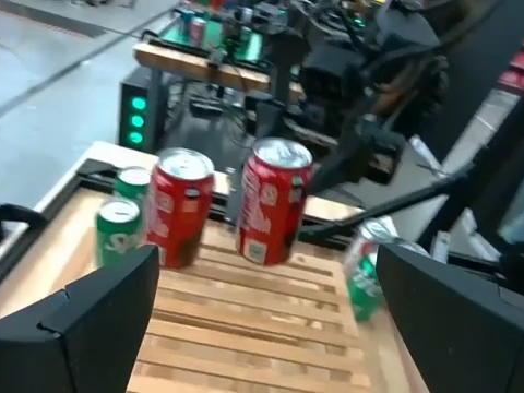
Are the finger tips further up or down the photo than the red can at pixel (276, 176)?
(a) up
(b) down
b
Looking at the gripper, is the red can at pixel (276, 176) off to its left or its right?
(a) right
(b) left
a
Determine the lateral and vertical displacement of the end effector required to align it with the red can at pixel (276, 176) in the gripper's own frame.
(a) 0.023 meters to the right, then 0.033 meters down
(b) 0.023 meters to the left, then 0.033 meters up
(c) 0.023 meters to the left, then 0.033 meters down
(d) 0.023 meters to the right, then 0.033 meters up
a
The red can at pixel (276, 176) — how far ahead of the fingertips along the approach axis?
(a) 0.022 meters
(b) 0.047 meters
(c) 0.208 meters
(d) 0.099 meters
c
